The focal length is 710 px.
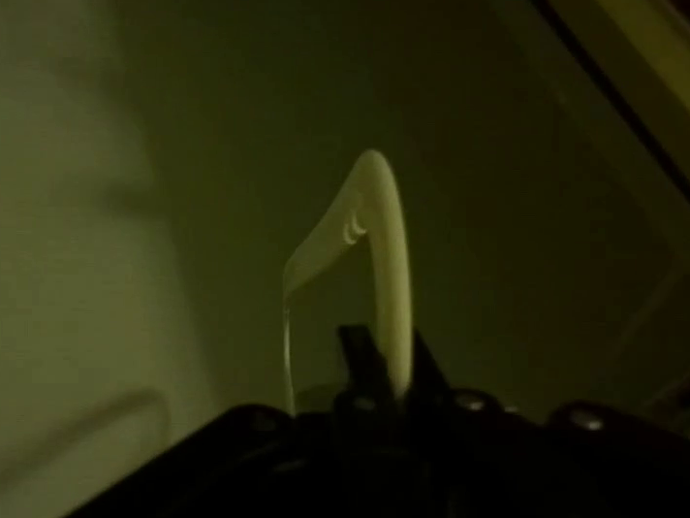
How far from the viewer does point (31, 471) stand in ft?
2.40

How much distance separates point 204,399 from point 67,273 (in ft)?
0.83

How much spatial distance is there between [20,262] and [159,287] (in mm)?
185

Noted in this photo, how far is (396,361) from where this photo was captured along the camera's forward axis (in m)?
0.15

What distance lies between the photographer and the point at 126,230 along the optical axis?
931mm

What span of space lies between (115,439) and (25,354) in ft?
0.52

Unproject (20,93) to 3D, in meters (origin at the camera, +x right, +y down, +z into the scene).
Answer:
(-0.503, -0.258, 1.059)

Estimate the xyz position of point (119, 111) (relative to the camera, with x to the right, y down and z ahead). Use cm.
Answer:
(-34.5, -22.6, 106.1)

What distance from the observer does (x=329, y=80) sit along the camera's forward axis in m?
1.13

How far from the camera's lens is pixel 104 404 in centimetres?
78.7

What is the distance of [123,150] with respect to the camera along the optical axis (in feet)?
3.33

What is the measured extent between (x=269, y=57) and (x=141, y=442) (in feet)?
2.18

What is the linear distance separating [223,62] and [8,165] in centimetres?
37.9

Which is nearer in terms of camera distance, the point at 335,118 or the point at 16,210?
the point at 16,210

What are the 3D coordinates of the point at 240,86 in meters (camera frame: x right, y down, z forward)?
(-0.165, -0.270, 1.113)

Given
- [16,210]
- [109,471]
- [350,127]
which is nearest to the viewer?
[109,471]

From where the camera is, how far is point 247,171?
1.01 metres

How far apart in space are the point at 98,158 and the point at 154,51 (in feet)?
0.81

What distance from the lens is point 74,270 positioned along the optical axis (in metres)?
0.89

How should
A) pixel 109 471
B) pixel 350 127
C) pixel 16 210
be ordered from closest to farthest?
1. pixel 109 471
2. pixel 16 210
3. pixel 350 127

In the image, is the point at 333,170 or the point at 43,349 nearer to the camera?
the point at 43,349

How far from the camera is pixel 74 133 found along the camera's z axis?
3.356ft

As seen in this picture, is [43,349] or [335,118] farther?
[335,118]
